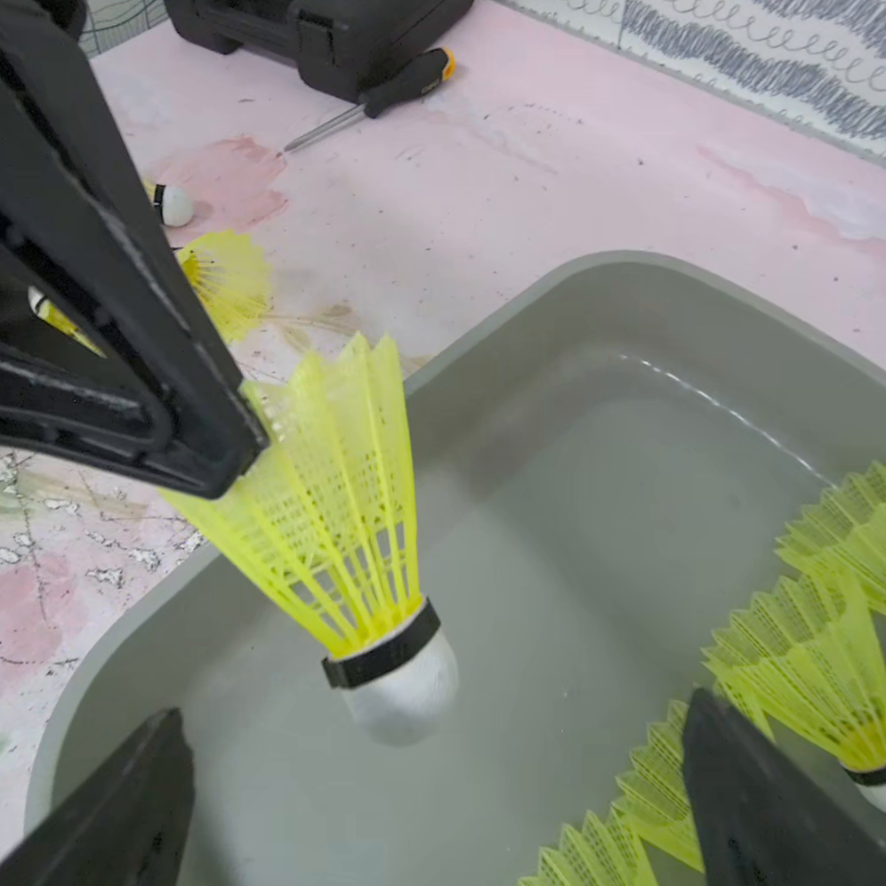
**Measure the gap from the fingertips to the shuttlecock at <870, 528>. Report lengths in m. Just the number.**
0.219

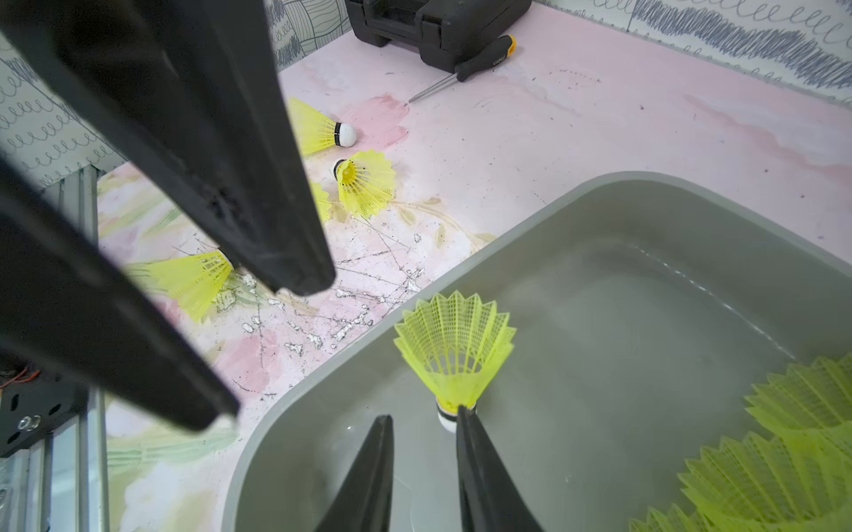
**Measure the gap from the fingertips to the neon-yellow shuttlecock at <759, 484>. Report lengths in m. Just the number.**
0.205

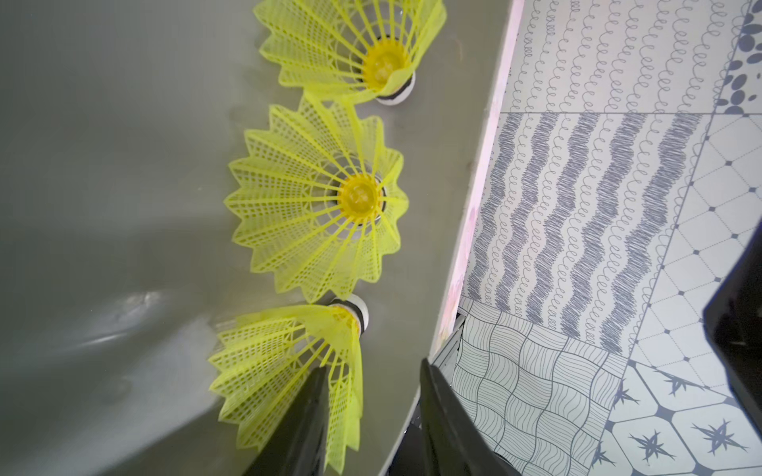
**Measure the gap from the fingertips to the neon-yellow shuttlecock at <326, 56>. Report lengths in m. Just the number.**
0.126

